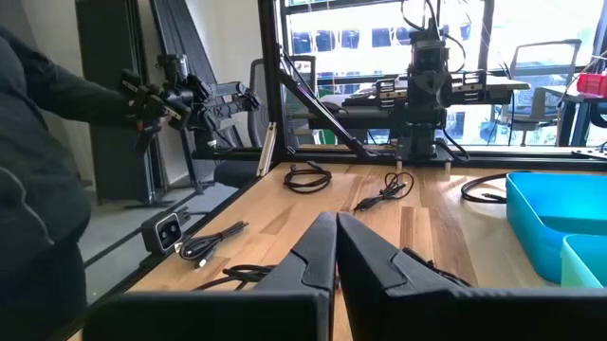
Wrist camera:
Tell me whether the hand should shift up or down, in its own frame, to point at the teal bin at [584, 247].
down
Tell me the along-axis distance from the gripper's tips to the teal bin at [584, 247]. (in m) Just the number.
0.166
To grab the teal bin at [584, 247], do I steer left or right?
right
